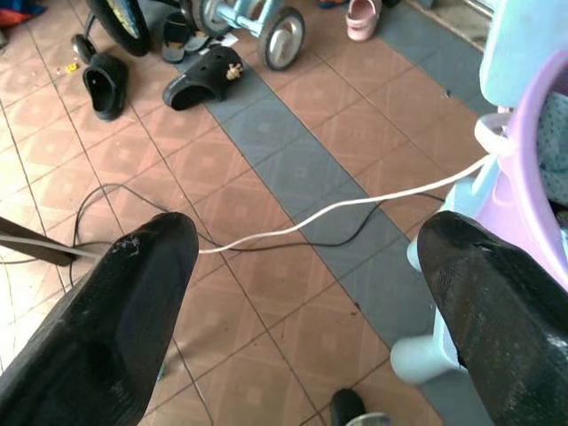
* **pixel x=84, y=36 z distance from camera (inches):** 47.1
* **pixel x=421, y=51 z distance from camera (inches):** 42.7
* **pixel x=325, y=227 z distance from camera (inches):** 36.1
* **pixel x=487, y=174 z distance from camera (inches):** 20.8
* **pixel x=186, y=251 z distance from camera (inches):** 3.8
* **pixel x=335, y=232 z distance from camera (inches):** 35.8
